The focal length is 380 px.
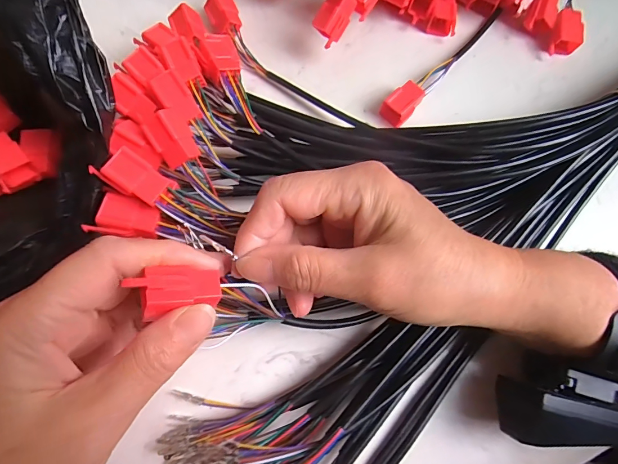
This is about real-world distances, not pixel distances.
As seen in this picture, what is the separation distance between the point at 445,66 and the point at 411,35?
0.145ft

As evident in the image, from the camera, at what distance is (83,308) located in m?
0.139

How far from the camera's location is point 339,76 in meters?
0.298

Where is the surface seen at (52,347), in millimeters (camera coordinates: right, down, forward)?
(-91, 41, 133)

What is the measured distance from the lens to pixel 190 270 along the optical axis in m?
0.158

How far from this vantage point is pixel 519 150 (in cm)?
25.0

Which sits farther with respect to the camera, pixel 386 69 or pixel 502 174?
pixel 386 69

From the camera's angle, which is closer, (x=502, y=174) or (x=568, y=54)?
(x=502, y=174)

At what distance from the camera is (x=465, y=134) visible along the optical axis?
0.859ft

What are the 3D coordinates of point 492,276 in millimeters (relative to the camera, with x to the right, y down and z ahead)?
(78, 19, 161)

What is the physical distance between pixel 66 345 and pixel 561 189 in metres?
0.277

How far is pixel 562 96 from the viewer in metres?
0.295

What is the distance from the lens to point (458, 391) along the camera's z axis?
9.16 inches

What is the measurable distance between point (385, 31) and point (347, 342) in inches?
9.84

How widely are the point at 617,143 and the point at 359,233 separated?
19.9cm

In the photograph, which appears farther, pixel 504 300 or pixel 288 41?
pixel 288 41

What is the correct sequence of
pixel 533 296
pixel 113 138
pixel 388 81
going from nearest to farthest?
pixel 533 296, pixel 113 138, pixel 388 81

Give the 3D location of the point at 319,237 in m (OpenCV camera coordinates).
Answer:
(0.005, 0.003, 0.196)

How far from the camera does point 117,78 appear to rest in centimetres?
22.4

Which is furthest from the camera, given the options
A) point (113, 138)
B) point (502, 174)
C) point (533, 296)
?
point (502, 174)

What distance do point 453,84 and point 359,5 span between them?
0.093 meters

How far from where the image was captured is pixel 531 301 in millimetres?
165

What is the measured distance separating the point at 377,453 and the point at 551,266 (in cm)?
14.1
